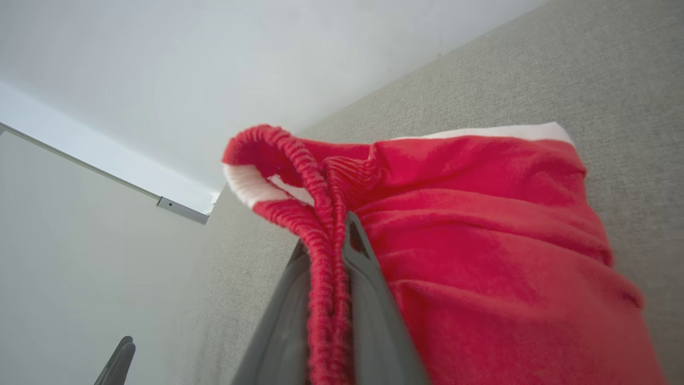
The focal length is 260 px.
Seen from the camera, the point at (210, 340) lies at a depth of 36.0 centimeters.
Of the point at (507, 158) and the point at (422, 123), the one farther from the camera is the point at (422, 123).
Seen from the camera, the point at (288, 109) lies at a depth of 62.3 centimeters.
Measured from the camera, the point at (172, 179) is 106.0 centimeters away.
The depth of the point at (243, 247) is 41.1 centimeters.
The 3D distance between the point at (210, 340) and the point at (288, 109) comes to 50.4 centimeters.
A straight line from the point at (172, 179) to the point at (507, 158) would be 121.7 centimeters long.
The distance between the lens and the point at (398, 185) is 15.0 centimeters.
